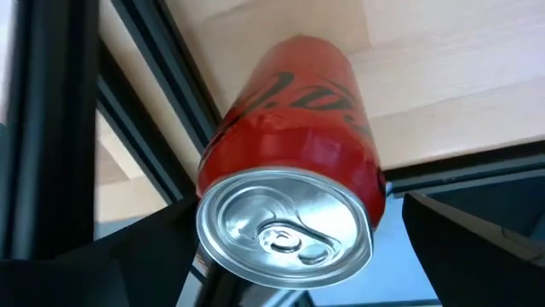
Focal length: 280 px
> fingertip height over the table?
about 4.1 inches
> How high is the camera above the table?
about 7.2 inches
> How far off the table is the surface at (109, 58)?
about 0.0 inches
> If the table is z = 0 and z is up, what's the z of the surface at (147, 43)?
about 0.7 inches
